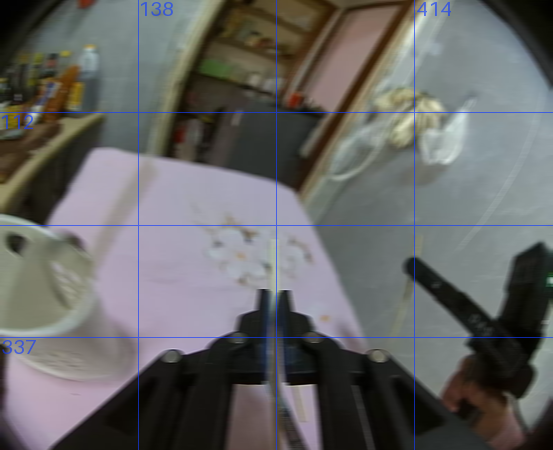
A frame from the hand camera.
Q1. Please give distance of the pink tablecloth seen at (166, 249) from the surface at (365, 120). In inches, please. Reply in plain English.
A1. The distance of the pink tablecloth seen at (166, 249) from the surface at (365, 120) is about 34.8 inches.

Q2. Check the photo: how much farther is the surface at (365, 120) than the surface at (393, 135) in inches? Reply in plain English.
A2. Measured from the camera, the surface at (365, 120) sits behind the surface at (393, 135) by 4.7 inches.

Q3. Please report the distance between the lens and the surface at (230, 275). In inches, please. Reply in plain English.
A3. Looking through the camera, the surface at (230, 275) is about 10.8 inches away.

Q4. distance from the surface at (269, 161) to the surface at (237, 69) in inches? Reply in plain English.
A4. In the real scene, the surface at (269, 161) and the surface at (237, 69) are separated by 43.0 inches, point to point.

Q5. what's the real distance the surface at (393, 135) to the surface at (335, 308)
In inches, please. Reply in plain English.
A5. The distance separating the surface at (393, 135) and the surface at (335, 308) is roughly 26.3 inches.

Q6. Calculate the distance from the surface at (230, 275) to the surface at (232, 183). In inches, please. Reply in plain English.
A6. A string stretched from the surface at (230, 275) to the surface at (232, 183) would measure 8.8 inches.

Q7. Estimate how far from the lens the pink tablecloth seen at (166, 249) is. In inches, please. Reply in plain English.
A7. Seen from the camera, the pink tablecloth seen at (166, 249) lies at a depth of 10.0 inches.

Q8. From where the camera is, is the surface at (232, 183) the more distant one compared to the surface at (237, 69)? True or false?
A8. false

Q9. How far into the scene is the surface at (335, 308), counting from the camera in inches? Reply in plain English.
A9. From the lens, the surface at (335, 308) is about 12.1 inches away.

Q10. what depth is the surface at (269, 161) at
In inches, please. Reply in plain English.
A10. The surface at (269, 161) has a depth from the camera of 47.6 inches.

